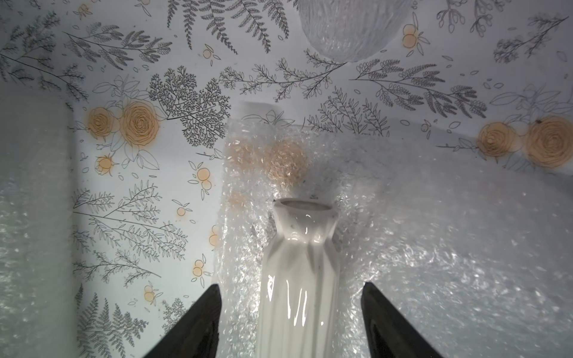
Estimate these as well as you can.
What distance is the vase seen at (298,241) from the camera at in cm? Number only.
13.8
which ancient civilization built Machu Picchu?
Machu Picchu was built by the Inca in the 15th century.
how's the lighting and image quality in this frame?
It's a bit dim with darkened corners, but the main object is clear enough to make out.
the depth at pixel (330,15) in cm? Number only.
17.0
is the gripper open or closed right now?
Open
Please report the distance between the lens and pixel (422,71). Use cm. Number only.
16.7
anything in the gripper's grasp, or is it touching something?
It doesn't appear to be holding anything; there are visible gaps between the fingers and the object between them.
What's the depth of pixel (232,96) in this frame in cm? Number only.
18.4
